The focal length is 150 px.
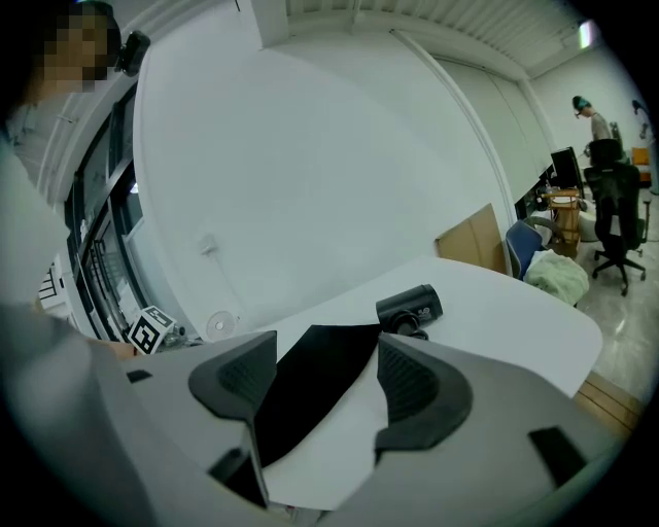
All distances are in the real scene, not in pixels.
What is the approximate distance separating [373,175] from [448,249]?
58.0 cm

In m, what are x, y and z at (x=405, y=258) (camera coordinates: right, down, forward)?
(0.400, -0.003, 0.757)

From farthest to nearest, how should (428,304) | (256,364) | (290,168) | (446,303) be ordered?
(290,168) → (446,303) → (428,304) → (256,364)

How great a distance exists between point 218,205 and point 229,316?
0.535 metres

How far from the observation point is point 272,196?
67.3 centimetres

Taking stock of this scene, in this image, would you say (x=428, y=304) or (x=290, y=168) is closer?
(x=428, y=304)

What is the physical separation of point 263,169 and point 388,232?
681 millimetres

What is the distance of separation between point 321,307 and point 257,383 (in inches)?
21.74

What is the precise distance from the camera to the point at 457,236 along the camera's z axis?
743mm

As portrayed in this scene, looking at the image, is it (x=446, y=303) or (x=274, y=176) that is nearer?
(x=446, y=303)

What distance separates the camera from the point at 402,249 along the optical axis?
749 mm

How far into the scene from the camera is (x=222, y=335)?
550mm

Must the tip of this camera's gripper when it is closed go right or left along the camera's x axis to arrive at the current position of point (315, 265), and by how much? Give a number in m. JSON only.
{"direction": "left", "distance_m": 0.051}

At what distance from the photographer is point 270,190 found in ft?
2.195

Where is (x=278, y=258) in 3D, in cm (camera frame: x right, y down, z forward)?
(-23.3, -0.3, 71.6)

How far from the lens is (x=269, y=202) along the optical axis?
677mm

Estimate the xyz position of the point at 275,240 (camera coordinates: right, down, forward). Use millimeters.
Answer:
(-245, -89, 703)

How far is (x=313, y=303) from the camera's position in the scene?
0.751 metres

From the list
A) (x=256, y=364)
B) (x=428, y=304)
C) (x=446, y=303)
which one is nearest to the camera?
(x=256, y=364)

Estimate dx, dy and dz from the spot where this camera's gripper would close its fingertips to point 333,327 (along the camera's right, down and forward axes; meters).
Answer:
(0.022, 0.142, 0.315)

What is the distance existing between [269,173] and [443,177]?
94.4 cm

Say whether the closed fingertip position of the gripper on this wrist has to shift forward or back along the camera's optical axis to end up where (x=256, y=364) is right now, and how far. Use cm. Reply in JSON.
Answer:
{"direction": "back", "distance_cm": 4.1}

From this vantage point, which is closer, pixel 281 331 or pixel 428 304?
pixel 428 304

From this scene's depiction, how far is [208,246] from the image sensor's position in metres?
0.681

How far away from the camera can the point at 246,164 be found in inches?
25.16

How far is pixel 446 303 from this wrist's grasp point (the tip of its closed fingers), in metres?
0.321

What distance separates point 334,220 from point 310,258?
0.209 m
